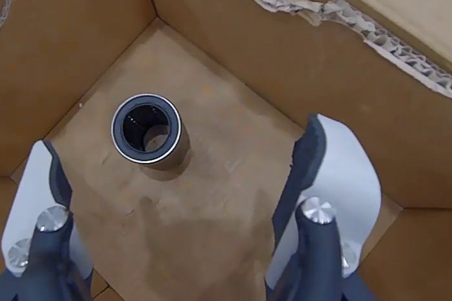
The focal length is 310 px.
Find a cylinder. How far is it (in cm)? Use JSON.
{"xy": [148, 133], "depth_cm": 27.0}
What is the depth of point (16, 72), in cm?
21.8
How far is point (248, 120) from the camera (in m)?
0.282
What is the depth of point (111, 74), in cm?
30.6
